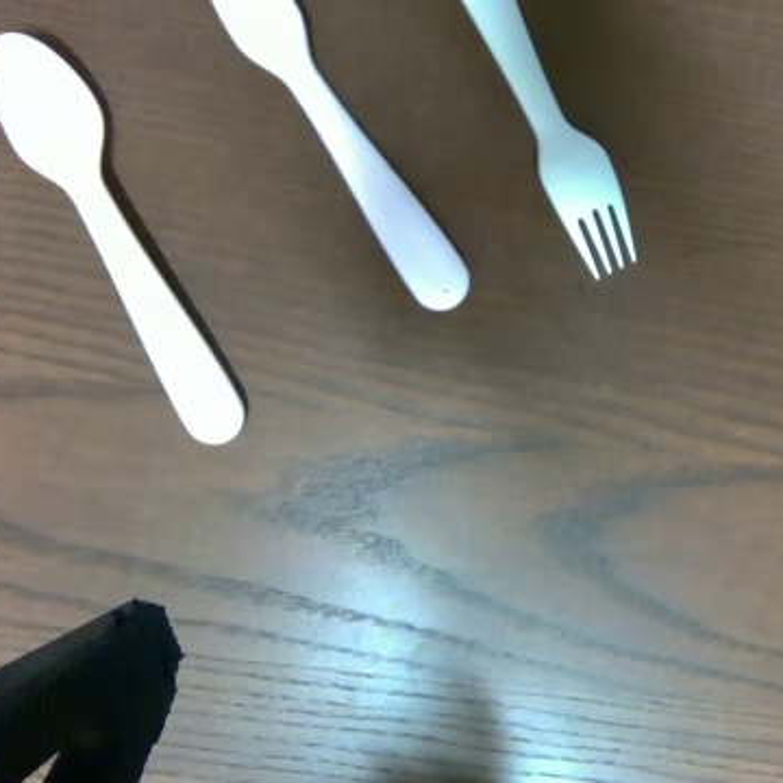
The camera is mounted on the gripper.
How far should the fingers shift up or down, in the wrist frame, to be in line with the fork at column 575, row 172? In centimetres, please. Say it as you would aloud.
three centimetres up

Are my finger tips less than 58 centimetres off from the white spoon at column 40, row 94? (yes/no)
yes

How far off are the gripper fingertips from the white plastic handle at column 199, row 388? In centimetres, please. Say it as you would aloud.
twenty centimetres

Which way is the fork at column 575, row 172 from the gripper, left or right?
right

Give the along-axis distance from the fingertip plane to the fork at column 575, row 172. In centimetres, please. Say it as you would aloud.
twenty centimetres

